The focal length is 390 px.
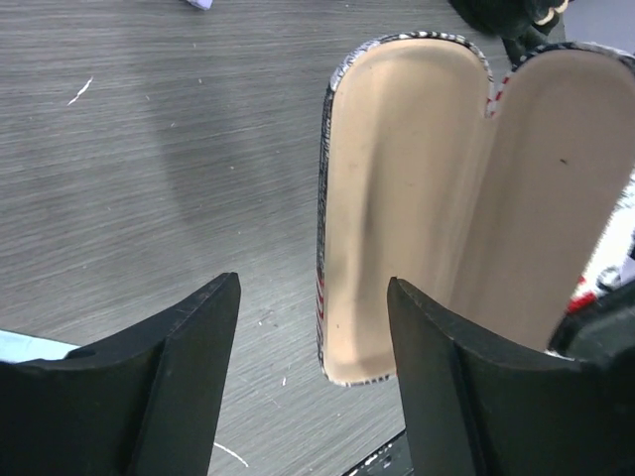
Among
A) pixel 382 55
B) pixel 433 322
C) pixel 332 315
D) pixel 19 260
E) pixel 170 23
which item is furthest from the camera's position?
pixel 170 23

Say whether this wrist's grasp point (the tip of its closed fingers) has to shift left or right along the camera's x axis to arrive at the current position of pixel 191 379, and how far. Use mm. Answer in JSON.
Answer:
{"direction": "left", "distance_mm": 29}

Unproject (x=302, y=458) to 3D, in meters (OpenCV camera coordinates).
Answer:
(-0.014, 0.197, 0.346)

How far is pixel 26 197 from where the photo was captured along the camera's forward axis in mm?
243

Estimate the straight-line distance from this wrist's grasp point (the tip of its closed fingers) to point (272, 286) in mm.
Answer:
187

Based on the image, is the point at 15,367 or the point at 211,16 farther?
the point at 211,16

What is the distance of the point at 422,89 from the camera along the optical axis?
128 mm

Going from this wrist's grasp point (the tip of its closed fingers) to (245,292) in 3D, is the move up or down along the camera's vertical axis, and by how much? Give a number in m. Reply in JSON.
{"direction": "down", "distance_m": 0.027}

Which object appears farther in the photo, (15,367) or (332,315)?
(332,315)

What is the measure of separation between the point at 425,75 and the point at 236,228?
0.721 feet

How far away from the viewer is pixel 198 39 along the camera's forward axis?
0.985 ft

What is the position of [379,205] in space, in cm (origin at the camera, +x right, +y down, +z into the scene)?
(2.3, -1.2, 14.5)

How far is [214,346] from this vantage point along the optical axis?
115 mm

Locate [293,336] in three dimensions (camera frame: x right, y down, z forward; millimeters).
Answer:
(-22, 86, 342)

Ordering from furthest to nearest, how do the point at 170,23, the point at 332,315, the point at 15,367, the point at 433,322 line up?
the point at 170,23, the point at 332,315, the point at 433,322, the point at 15,367

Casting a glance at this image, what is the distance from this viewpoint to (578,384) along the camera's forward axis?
0.145ft

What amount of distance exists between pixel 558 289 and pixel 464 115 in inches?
2.48

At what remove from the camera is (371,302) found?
0.167 m

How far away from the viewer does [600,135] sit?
92mm

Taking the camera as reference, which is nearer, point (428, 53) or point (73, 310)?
point (428, 53)

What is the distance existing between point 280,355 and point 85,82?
0.253 m

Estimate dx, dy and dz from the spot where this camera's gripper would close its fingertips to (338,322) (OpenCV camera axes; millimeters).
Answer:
(11, 19, 20)

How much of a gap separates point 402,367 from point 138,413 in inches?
3.27

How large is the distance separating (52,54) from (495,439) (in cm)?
31.5

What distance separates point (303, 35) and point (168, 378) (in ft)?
1.130

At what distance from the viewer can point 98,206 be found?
26.4cm

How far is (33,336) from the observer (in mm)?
244
